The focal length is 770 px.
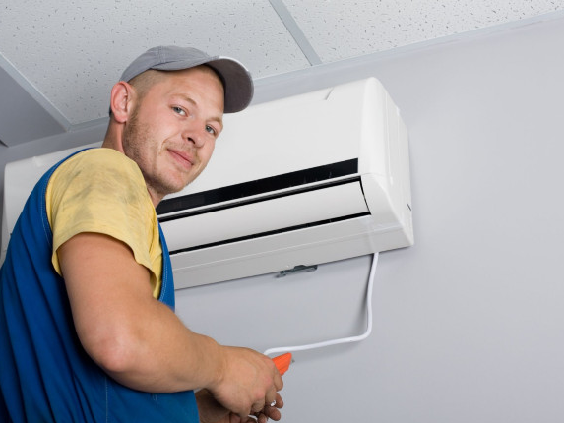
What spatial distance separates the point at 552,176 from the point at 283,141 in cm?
56

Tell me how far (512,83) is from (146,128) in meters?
0.84

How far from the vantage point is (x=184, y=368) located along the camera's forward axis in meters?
0.97

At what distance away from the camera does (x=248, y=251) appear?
163cm

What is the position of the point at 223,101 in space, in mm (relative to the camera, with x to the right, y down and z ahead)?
(-117, -222, 1560)

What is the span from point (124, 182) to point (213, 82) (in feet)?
1.66

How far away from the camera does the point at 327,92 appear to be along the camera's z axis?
63.4 inches

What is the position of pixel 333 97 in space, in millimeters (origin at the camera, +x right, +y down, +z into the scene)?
(105, -234, 1589)

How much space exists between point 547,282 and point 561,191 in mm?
196

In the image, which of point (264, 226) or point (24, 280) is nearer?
point (24, 280)

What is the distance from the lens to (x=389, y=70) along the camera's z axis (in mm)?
1846

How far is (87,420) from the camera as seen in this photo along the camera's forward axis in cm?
99

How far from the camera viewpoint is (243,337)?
170 cm

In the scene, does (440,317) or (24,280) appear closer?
(24,280)

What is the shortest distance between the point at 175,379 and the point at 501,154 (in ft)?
3.17

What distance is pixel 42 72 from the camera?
1902 millimetres

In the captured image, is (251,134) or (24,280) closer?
(24,280)

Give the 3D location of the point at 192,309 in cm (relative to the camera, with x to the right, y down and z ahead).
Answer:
(-20, 22, 177)

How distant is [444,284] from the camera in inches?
62.2

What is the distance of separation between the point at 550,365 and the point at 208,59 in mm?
853

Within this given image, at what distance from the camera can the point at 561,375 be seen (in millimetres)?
1439
